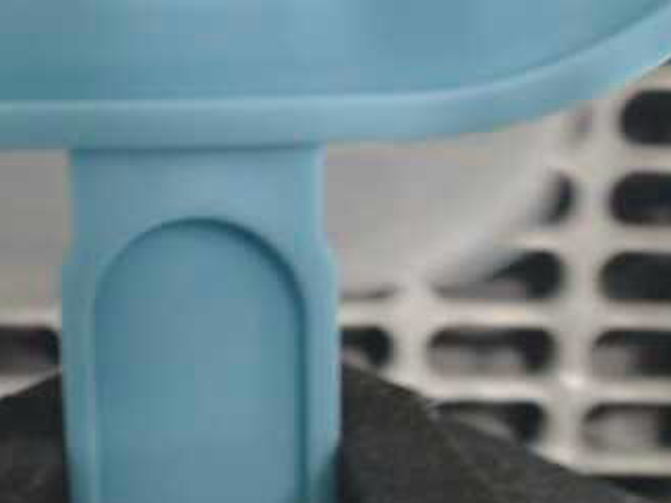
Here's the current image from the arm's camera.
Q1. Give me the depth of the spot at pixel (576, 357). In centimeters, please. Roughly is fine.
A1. 23 cm

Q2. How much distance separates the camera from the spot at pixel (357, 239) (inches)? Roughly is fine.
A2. 6 in

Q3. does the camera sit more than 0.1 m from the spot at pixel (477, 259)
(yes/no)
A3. yes

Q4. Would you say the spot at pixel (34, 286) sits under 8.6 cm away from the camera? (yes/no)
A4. no

